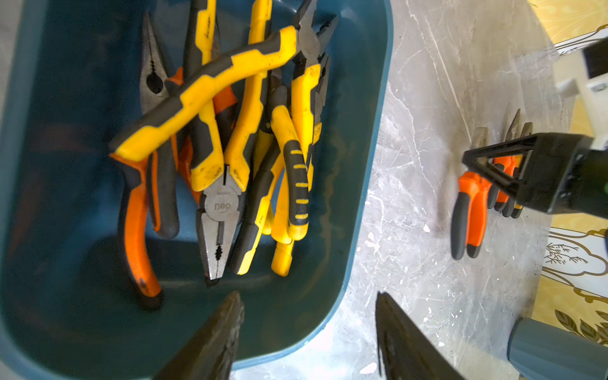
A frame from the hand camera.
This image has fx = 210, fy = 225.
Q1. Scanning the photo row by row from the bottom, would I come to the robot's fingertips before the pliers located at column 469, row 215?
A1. yes

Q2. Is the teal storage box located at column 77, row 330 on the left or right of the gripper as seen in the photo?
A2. left

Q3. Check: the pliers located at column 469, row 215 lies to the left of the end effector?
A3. no

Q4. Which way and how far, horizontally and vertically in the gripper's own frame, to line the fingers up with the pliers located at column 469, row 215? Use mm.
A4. right 207, then down 67

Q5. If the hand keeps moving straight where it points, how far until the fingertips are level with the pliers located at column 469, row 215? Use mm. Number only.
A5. 160

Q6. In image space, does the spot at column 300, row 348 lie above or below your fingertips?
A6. below

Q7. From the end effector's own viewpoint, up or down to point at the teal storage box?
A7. down

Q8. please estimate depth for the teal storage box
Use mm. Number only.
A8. 101

